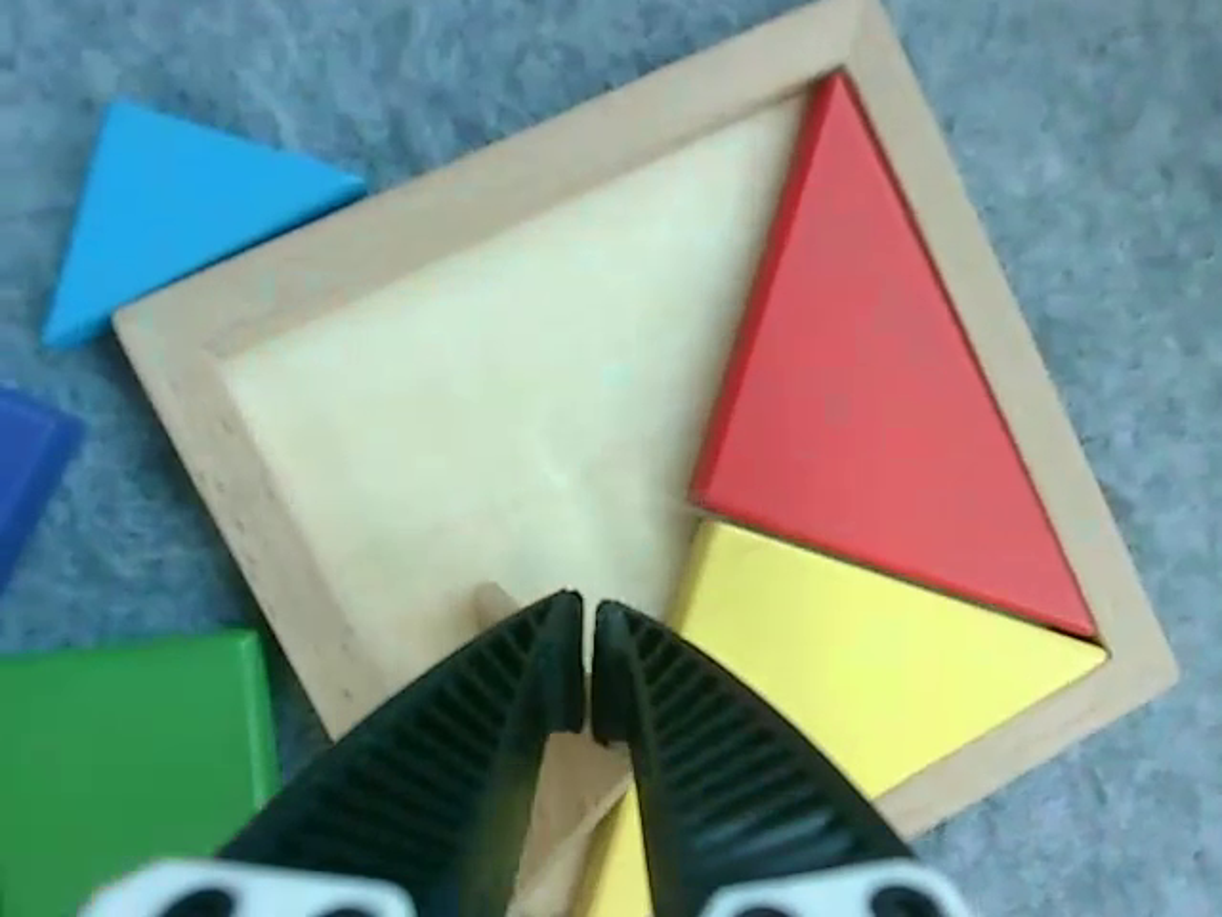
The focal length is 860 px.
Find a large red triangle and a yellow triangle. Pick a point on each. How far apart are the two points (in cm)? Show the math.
Large red triangle: at (860, 383), depth ≈ 13.0 cm
Yellow triangle: at (860, 660), depth ≈ 13.0 cm
Gap in the image plane ≈ 4.2 cm
Depth gap = 13.0 - 13.0 = 0.0 cm
Straight-line distance = √(gap in the image plane² + depth gap²) = √(4.2² + 0.0²) = 4.2 cm
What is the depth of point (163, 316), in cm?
11.1
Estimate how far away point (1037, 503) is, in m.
0.14
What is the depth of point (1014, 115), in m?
0.14
